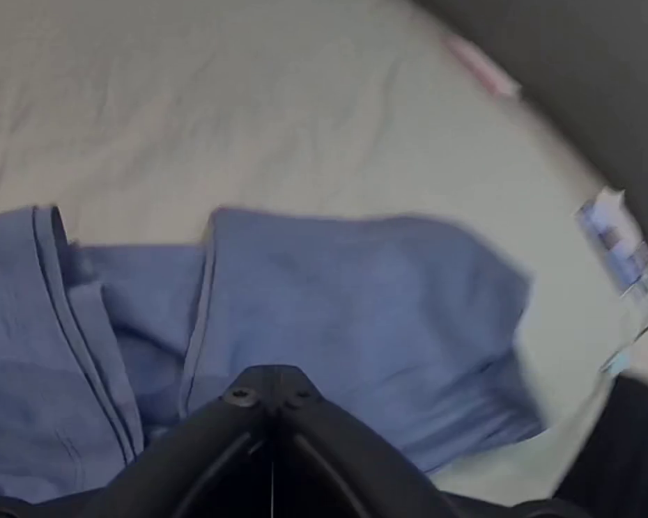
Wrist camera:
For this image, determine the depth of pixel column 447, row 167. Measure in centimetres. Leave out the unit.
42.1
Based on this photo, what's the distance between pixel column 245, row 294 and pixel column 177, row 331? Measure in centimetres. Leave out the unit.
3.6
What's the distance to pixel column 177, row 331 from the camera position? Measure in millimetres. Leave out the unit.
160
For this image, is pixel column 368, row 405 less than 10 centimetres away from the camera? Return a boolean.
False
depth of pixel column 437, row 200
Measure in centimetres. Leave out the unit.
36.7
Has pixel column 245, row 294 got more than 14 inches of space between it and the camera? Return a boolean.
False
